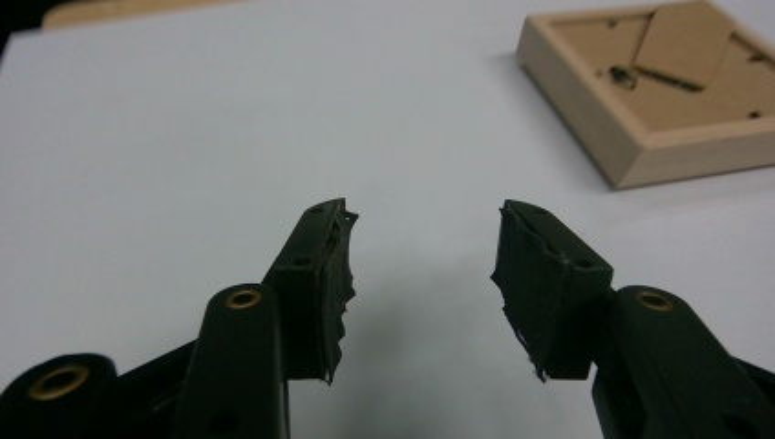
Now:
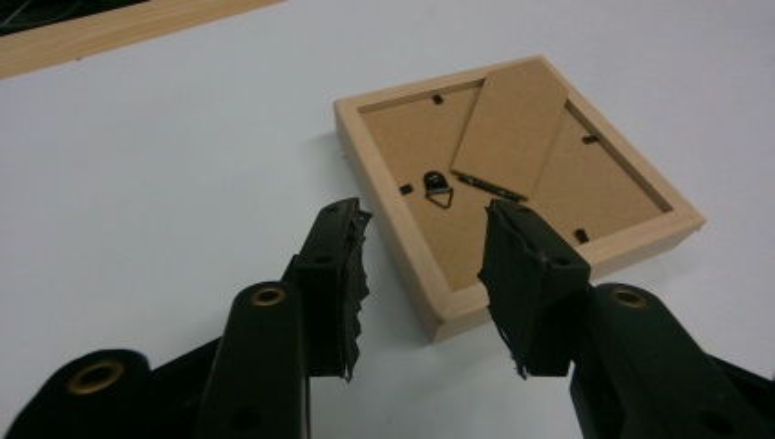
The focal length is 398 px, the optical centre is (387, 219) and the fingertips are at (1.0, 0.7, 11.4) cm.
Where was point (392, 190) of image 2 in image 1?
[588, 75]
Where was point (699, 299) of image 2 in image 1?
out of view
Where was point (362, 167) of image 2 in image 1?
[560, 58]
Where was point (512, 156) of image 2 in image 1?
[688, 60]
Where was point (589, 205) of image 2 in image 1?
[760, 98]
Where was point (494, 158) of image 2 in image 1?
[671, 60]
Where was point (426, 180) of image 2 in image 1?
[612, 72]
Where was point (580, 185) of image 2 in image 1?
[751, 85]
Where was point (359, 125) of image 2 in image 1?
[551, 32]
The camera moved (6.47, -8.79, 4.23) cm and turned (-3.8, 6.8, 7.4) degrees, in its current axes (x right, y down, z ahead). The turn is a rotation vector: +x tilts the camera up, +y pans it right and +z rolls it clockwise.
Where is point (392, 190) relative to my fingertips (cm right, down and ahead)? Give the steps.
Match in image 1: (588, 75)
Lens distortion: small
With the camera's turn undone = (588, 75) rotated by (3.8, -6.8, -7.4) degrees = (516, 31)
Shift in y = 31 - 190 = -159 px
Pixels from centre = 31 - 219 = -188 px
Depth = (focal length · move down - pixels from centre · move ahead) / shift = (398 · (-8.79) - (-188) · 4.23) / (-159) = (-3498.42 - (-795.24)) / (-159) = -2703.18 / (-159) = 17.0 cm
Right of the camera = (x - centre x) · depth / focal length = (392 - 387) · 17.0 / 398 = 0.2 cm
Down from the camera = (y - centre y) · depth / focal length = (190 - 219) · 17.0 / 398 = -1.2 cm
Offset = (right, down, depth) - fingertips = (0.2, -1.2, 17.0) - (1.0, 0.7, 11.4) = (-0.8, -1.9, 5.6) cm
Would closing now pinch that exact spot? no
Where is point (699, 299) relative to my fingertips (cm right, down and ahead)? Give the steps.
Match in image 1: out of view, so can't triangulate
Depth by eye ≈ 17.0 cm
Right of the camera ≈ 13.5 cm
Down from the camera ≈ 3.4 cm
Offset = (right, down, depth) - fingertips = (13.5, 3.4, 17.0) - (1.0, 0.7, 11.4) = (12.5, 2.7, 5.6) cm
Would closing now pinch that exact spot? no
